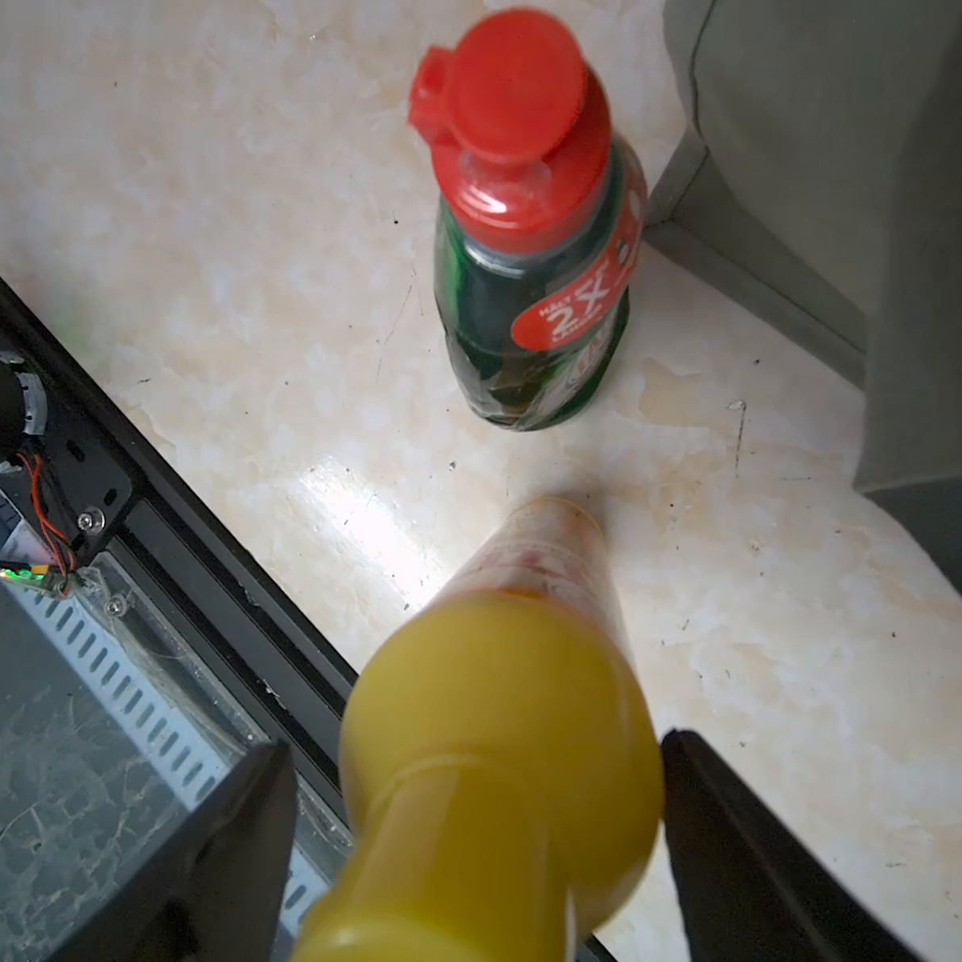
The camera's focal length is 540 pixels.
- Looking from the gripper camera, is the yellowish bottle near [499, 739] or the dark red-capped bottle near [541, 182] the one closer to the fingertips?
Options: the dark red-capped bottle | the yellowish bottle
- the yellowish bottle
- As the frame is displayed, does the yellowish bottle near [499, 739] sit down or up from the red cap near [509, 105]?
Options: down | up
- down
